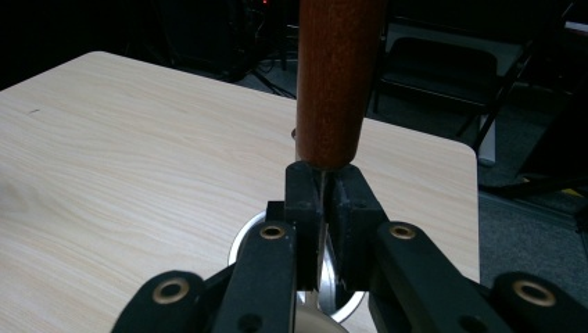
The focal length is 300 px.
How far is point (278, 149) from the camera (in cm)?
44.8
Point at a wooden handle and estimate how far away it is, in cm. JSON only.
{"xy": [341, 24], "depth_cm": 6.7}
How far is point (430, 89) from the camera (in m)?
1.008
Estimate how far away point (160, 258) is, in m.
0.319
